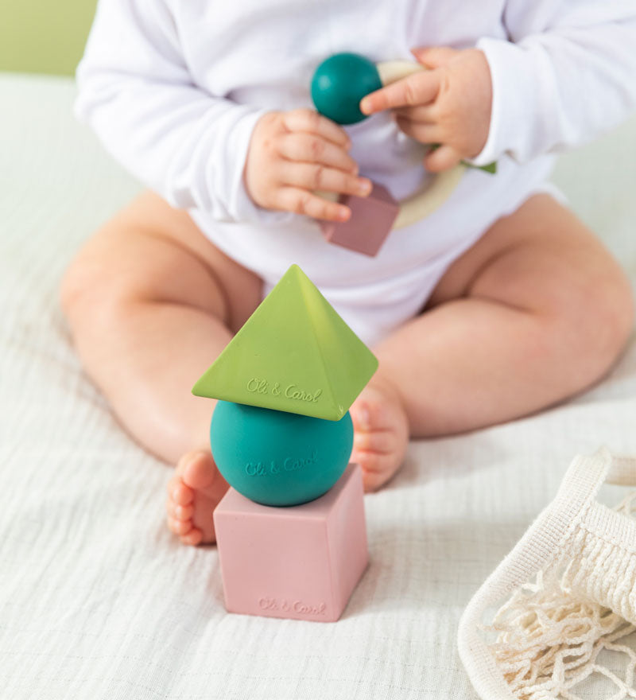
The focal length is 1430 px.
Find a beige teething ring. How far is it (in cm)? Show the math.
Pixel: (440, 180)
Endpoints: (399, 60), (431, 213)
Span in the image = √((431 − 399)² + (213 − 60)²) = 156 px
True span ≈ 8.4 cm
Distance = focal length × true span ÷ span in the image = 1430 × 8.4 ÷ 156 = 77.0 cm
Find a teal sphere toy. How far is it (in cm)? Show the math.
Pixel: (278, 452)
Endpoints: (210, 441), (347, 463)
Span in the image = √((347 − 210)² + (463 − 441)²) = 139 px
True span ≈ 5.5 cm
Distance = focal length × true span ÷ span in the image = 1430 × 5.5 ÷ 139 = 56.6 cm
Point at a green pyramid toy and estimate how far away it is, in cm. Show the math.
Pixel: (292, 355)
Endpoints: (194, 386), (364, 344)
Span in the image = √((364 − 194)² + (386 − 344)²) = 175 px
True span ≈ 6.8 cm
Distance = focal length × true span ÷ span in the image = 1430 × 6.8 ÷ 175 = 55.6 cm
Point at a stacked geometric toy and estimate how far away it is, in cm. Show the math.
Pixel: (288, 456)
Endpoints: (288, 616), (292, 265)
Span in the image = √((292 − 288)² + (616 − 265)²) = 351 px
True span ≈ 14.1 cm
Distance = focal length × true span ÷ span in the image = 1430 × 14.1 ÷ 351 = 57.4 cm
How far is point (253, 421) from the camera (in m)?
0.57
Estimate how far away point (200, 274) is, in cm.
83.9
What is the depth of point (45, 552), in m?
0.64
